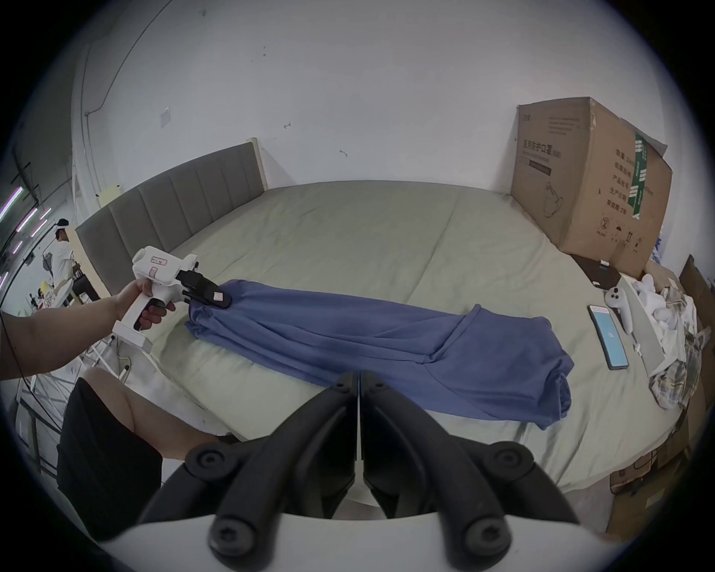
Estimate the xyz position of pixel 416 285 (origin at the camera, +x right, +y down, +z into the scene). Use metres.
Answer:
(0.110, -0.002, 0.384)

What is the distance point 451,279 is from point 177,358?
1.816 ft

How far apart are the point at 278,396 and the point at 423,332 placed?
0.710ft

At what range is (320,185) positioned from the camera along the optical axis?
110.4 cm

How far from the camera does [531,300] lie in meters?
0.323

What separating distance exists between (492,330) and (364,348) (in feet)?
0.623

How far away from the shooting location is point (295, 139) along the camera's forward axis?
3.401ft

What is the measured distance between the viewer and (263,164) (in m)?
1.184

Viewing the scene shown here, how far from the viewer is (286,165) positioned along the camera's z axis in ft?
3.809

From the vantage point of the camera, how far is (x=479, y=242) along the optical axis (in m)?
0.487

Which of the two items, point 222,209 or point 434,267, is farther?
point 222,209

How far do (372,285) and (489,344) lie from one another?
0.744 feet

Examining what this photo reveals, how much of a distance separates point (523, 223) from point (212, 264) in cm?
104.5

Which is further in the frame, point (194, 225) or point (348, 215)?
point (194, 225)

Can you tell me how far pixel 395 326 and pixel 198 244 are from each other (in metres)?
0.841

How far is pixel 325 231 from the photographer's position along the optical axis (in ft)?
1.969

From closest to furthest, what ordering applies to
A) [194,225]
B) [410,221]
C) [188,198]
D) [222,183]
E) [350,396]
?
1. [350,396]
2. [410,221]
3. [188,198]
4. [194,225]
5. [222,183]

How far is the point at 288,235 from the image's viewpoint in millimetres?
607

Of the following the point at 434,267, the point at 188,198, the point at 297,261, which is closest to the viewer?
the point at 434,267

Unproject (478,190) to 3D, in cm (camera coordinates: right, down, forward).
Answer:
(61.4, -48.6, 88.8)

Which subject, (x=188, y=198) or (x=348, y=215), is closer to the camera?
(x=348, y=215)

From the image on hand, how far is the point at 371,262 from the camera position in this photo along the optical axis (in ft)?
1.482

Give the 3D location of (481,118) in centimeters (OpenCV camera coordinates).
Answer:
(60.6, -81.8, 69.9)
